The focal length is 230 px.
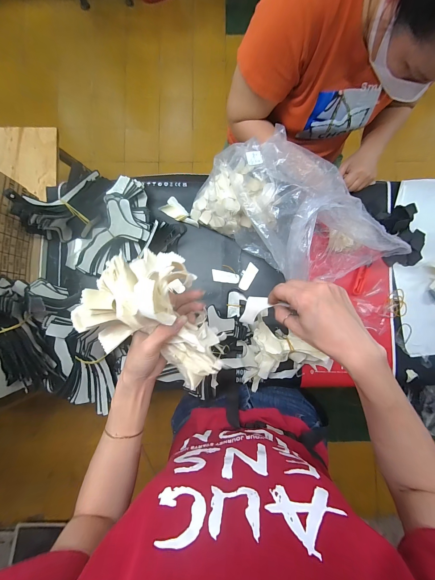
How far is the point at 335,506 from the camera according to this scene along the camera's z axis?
20.3 centimetres

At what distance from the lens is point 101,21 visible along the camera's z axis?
133.5 centimetres

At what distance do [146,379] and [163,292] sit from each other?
0.434ft

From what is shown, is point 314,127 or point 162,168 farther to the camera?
point 162,168

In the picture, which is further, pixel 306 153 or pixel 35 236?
pixel 35 236

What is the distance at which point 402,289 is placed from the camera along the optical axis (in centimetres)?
60.4

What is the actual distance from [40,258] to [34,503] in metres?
1.432

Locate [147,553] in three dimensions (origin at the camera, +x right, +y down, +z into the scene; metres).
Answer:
(-0.054, 0.204, 0.182)

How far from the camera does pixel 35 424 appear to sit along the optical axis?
121.9 cm

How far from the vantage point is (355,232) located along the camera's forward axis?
46.5 cm

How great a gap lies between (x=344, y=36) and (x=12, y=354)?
795 mm

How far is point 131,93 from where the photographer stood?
1338 millimetres

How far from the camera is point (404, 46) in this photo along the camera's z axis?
304mm

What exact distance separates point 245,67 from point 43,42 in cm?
162.3

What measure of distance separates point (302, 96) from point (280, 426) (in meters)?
0.635

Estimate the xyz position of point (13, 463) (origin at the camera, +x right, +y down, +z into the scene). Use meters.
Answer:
(-1.054, 0.893, 1.211)

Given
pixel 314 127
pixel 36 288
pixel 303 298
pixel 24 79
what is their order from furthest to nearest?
pixel 24 79 → pixel 314 127 → pixel 36 288 → pixel 303 298

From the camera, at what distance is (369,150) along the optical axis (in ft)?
1.813

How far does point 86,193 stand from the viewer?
1.831 ft

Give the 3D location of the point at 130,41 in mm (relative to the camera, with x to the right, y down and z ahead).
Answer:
(-496, -1419, 1340)

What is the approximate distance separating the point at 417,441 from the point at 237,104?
652 millimetres

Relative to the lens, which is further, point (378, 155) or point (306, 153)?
point (378, 155)

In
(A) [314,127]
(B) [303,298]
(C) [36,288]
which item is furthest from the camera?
(A) [314,127]
